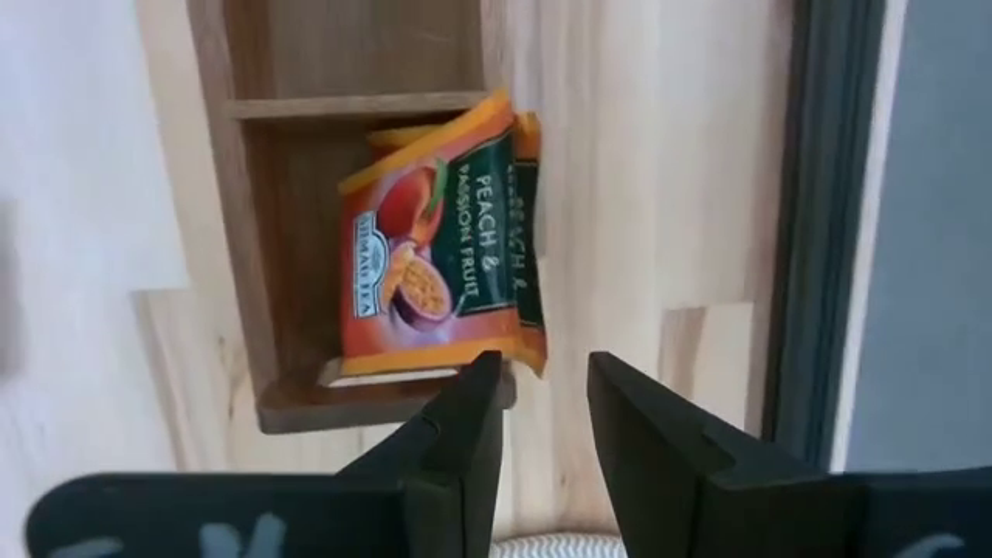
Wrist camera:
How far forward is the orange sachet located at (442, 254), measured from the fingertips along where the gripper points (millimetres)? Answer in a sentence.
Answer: Depth-wise, along the approach, the orange sachet located at (442, 254) lies in front of the fingers by 30 millimetres.
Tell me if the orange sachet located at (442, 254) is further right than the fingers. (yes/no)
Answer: No.
